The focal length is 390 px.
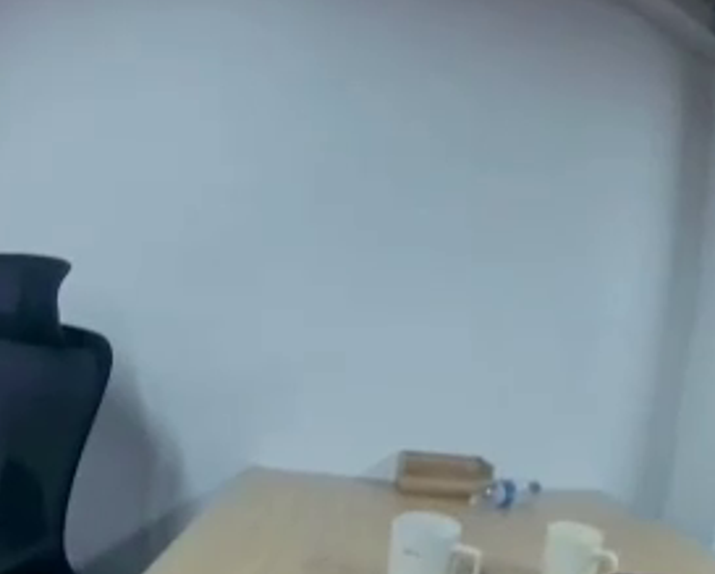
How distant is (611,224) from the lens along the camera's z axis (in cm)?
105.9

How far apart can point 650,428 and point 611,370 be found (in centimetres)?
25.4

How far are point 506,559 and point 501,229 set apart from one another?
0.831 meters

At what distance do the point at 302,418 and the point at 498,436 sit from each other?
51.0 cm

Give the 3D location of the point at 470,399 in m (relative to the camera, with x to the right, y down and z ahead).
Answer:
(0.280, 0.288, 0.972)

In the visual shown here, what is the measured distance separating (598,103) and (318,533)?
1.423 m

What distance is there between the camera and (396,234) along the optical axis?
1041 millimetres

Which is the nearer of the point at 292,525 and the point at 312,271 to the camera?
the point at 292,525

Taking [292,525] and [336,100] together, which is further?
[336,100]

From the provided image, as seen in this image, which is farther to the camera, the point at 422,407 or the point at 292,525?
the point at 422,407

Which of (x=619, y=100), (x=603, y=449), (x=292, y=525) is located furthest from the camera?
(x=619, y=100)

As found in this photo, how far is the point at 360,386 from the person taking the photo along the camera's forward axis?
3.217ft

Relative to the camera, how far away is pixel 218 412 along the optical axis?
97.3cm

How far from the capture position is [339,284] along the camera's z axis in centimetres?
102.0

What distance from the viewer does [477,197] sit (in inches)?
41.83

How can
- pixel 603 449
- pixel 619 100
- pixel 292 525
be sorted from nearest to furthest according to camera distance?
pixel 292 525 → pixel 603 449 → pixel 619 100

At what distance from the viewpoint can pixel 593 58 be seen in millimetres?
1156

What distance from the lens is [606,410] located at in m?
0.953

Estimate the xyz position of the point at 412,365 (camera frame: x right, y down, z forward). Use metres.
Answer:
(0.131, 0.194, 0.988)

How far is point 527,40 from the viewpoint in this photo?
3.798 ft

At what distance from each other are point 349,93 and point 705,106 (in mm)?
1339

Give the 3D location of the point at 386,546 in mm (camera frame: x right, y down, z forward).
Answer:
(19, 412, 565)

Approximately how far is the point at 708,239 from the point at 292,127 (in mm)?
1356
